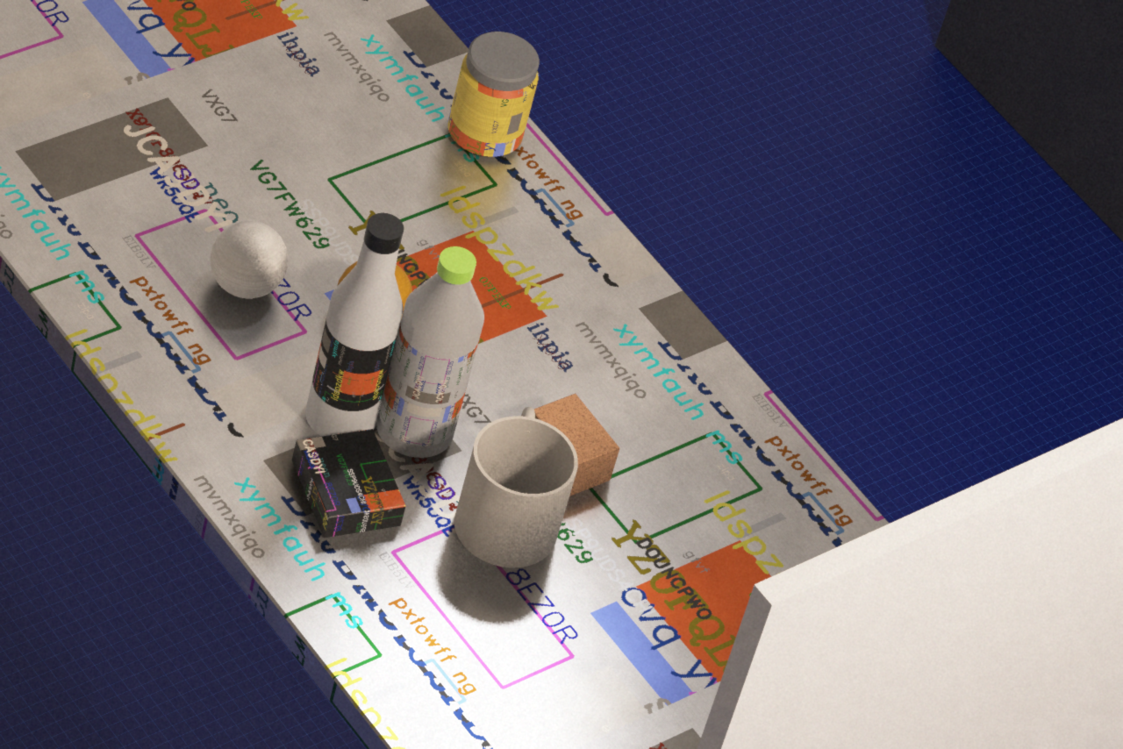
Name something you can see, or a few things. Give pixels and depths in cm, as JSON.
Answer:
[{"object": "mug", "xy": [516, 490], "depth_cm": 385.7}, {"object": "ball", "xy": [249, 260], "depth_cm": 390.3}]

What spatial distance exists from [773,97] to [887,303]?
34.6 cm

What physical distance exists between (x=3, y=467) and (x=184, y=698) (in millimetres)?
357

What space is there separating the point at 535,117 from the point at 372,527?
5.838 feet

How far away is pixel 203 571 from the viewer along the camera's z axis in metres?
4.950

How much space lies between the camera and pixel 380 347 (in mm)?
3781

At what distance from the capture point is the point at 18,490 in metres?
4.976

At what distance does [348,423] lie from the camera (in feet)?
12.607

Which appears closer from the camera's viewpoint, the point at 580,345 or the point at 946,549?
the point at 946,549

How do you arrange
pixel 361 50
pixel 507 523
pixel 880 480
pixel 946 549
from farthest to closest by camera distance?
pixel 880 480, pixel 361 50, pixel 507 523, pixel 946 549

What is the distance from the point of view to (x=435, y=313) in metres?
3.754

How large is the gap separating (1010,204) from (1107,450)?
7.629 feet

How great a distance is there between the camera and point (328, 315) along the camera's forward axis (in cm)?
378.3

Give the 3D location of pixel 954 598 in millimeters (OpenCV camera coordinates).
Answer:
(279, 159, 3287)

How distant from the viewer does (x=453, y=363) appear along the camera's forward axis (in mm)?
3784

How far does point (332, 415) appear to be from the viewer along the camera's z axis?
3838 mm

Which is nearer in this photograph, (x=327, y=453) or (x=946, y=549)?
(x=946, y=549)

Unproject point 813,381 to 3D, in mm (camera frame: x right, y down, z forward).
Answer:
(290, 8, 5314)
